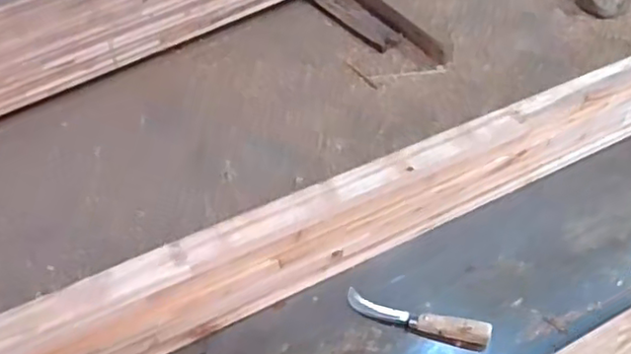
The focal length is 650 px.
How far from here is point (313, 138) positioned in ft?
7.048

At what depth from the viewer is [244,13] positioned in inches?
99.43

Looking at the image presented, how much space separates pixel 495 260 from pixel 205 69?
5.811ft

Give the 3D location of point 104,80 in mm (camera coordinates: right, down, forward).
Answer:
(-763, -349, 2407)

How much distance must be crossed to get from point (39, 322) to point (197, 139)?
1.518m

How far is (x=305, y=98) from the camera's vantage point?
2.272 meters

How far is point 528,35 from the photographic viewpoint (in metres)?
2.567

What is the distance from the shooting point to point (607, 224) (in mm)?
871

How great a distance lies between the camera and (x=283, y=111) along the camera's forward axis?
7.313 ft

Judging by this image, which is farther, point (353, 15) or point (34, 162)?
point (353, 15)

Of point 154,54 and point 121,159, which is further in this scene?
point 154,54

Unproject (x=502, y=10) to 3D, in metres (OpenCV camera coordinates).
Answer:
(0.768, -0.685, 2.664)

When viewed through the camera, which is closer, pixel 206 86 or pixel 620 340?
pixel 620 340

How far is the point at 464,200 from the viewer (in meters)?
0.862

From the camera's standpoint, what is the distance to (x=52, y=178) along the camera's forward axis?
2.052 meters

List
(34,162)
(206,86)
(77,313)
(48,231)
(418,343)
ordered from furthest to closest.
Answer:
(206,86) > (34,162) > (48,231) > (418,343) > (77,313)

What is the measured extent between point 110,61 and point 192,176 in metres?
0.611

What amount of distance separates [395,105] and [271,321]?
62.69 inches

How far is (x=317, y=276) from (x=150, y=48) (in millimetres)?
1812

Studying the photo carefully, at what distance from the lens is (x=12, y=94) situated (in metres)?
2.263

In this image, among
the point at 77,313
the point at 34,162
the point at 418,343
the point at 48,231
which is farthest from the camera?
the point at 34,162

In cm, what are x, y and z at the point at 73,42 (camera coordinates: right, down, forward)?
(-82.9, -45.9, 229.4)

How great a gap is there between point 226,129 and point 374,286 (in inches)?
57.02
